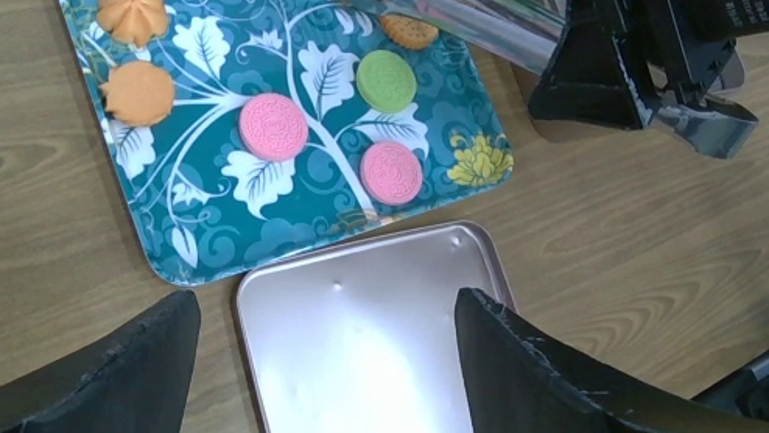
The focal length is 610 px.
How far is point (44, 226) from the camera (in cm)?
32.7
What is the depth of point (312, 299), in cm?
37.2
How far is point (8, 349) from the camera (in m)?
0.31
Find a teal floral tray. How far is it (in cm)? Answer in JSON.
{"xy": [218, 212], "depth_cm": 36.1}
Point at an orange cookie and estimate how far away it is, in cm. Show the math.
Pixel: (137, 91)
Edges: (106, 103), (173, 84)
Span in pixels = √((173 − 106)² + (103 − 84)²) = 70 px
True span ≈ 4.0 cm
Distance = focal length × true span / span in pixels = 610 × 4.0 / 70 = 34.9 cm
